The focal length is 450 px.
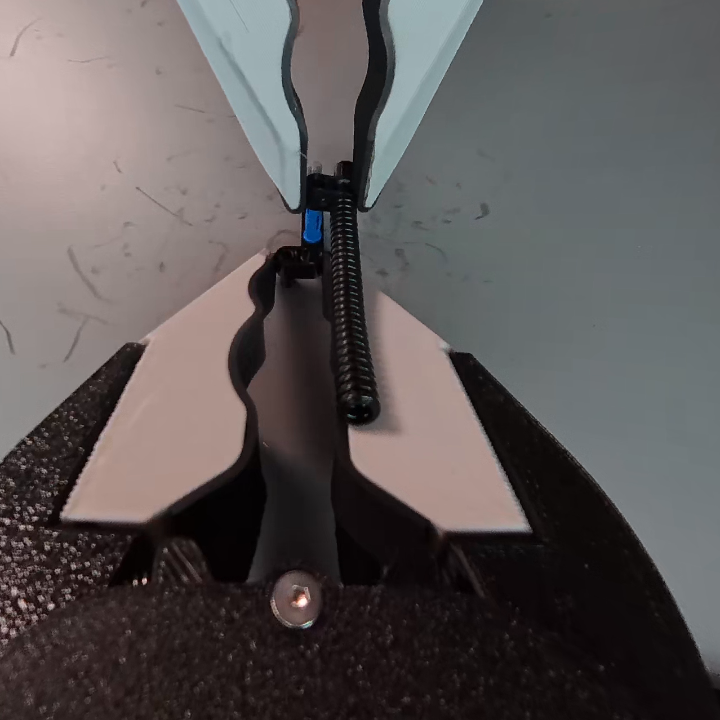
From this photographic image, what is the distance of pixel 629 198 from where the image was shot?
16.8 cm

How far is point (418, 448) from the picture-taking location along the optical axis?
0.079 metres

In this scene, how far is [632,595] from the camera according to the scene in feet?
0.215

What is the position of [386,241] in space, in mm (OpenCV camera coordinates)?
(8, -43, 158)

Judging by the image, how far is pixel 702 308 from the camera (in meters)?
0.165

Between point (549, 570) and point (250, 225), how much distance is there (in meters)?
0.132

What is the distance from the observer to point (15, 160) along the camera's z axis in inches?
5.82

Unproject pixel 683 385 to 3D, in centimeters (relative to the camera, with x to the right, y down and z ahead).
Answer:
(9.9, 0.6, 16.1)

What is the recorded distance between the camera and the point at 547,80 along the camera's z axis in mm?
172

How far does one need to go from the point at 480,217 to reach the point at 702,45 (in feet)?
0.366

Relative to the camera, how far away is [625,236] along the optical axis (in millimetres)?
166

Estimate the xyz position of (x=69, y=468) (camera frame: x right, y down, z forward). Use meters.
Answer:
(-0.046, 0.016, 0.067)

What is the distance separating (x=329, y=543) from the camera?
144mm

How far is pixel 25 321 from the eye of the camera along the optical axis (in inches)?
5.58

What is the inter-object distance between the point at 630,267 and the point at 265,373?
128 mm
